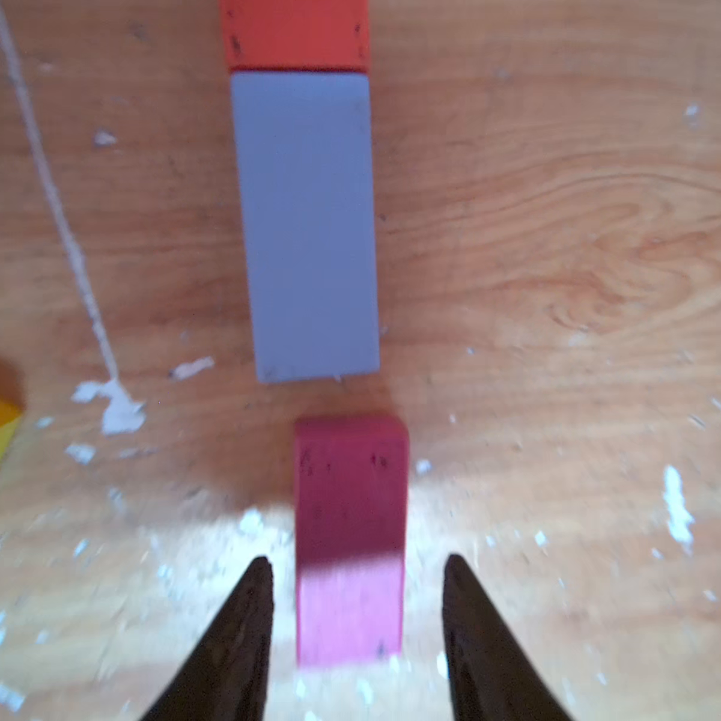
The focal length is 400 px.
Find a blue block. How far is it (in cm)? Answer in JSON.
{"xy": [307, 224], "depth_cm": 8.7}
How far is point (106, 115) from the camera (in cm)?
8.9
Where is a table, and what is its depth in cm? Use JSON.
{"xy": [647, 312], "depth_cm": 11.8}
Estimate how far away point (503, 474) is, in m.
0.120
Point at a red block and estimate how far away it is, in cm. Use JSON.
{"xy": [294, 31], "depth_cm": 8.2}
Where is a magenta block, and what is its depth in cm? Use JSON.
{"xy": [350, 498], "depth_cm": 9.7}
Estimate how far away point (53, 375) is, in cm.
9.6
